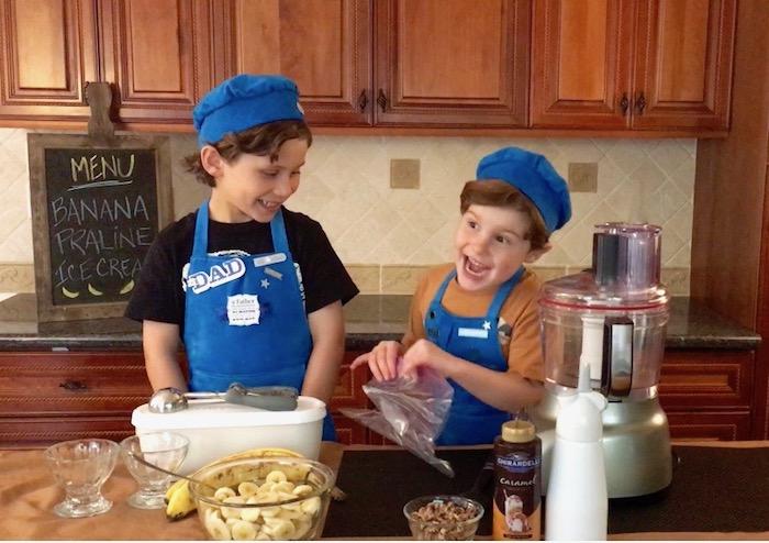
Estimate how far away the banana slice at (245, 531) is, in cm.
87.3
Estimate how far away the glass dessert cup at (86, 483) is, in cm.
103.9
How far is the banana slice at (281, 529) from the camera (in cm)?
88.3
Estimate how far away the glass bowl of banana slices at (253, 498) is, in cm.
91.4
